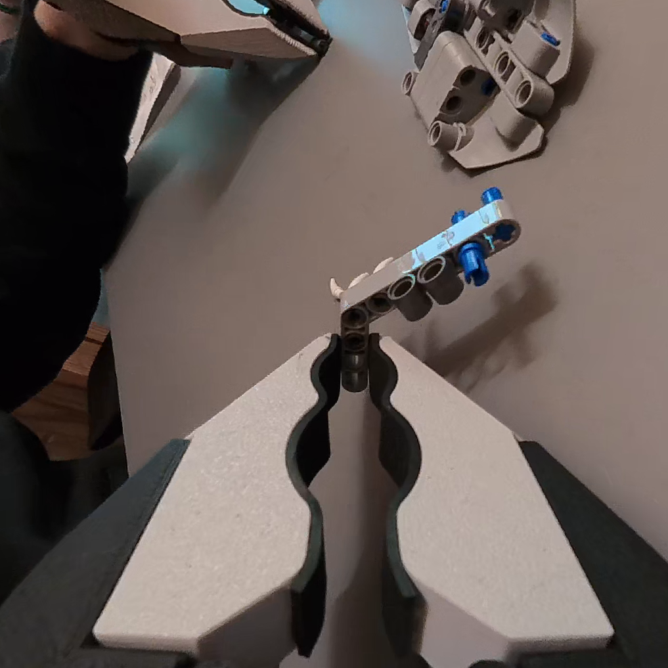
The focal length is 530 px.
Checking: how far is the surface at (449,598) from my camera right now?
A: 4.1 centimeters B: 6.4 centimeters
Answer: B
How much more remote from the camera is the surface at (473,255) than the surface at (217,445)?
A: 2.3 centimeters B: 5.1 centimeters
Answer: A
Checking: how far is the surface at (539,405) from the surface at (449,598)?
A: 4.7 centimeters B: 7.0 centimeters
Answer: B
